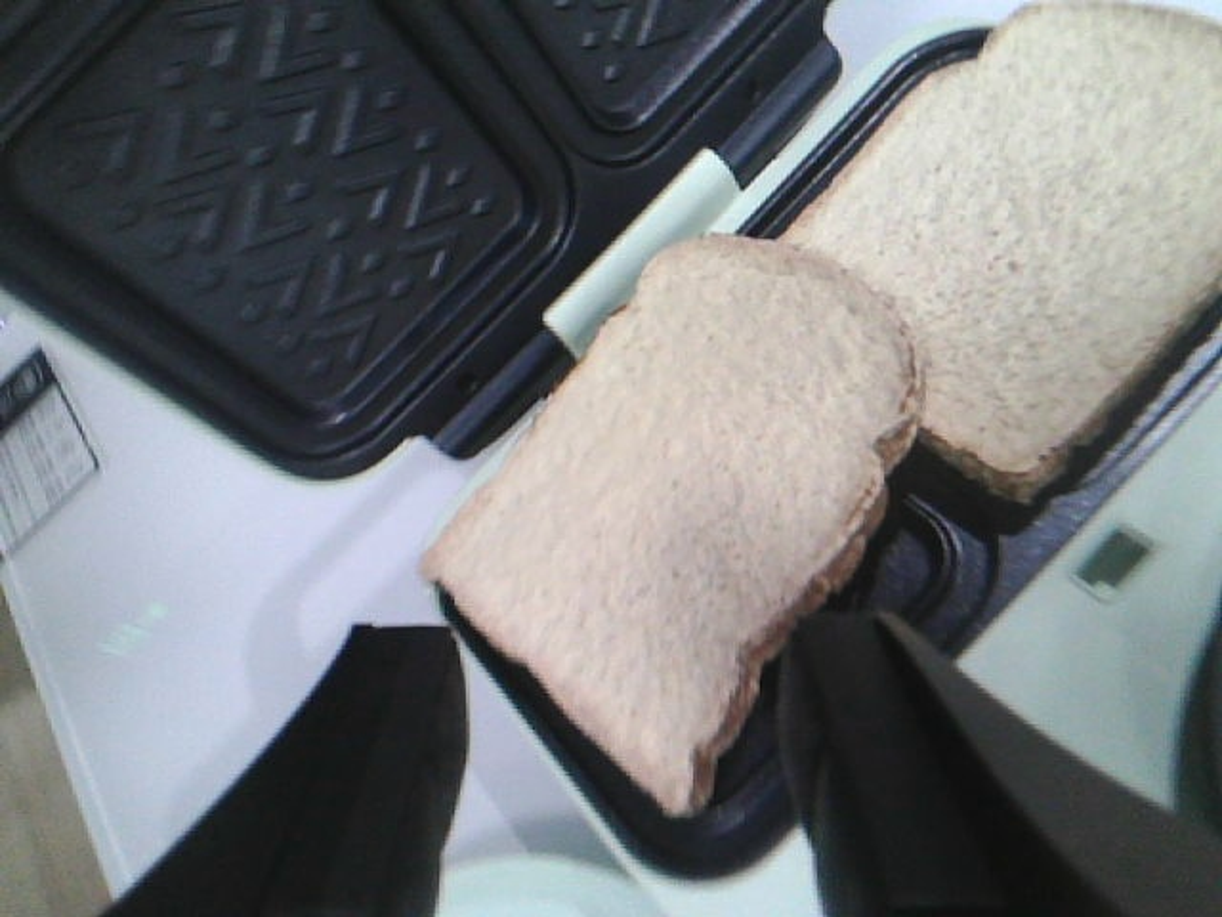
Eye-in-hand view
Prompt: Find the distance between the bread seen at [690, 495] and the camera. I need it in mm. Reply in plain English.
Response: About 246 millimeters.

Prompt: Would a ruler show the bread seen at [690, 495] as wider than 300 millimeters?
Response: no

